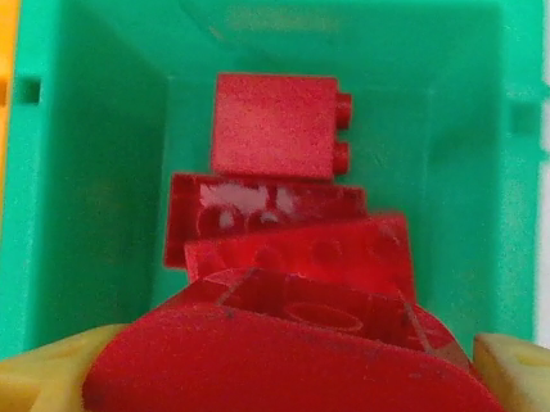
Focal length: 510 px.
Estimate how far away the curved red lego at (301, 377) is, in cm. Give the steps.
Actual span ≈ 5.2 cm
Edge pixels: (91, 366), (487, 388)
Span in pixels = √((487 − 91)² + (388 − 366)²) = 397 px
Depth = focal length × actual span ÷ span in pixels = 510 × 5.2 ÷ 397 = 6.7 cm
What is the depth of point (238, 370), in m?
0.06
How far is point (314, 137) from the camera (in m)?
0.15
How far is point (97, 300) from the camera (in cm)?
14.2
